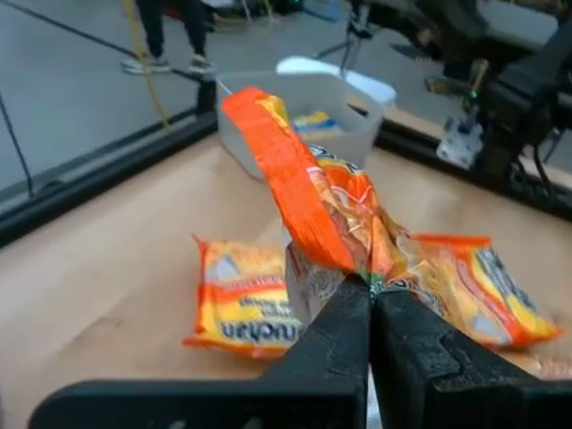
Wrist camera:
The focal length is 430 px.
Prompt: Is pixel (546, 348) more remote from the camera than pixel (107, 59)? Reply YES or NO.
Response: NO.

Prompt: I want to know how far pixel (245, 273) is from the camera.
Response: About 34.2 cm.

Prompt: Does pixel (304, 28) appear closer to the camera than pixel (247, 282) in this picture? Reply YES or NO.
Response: NO.

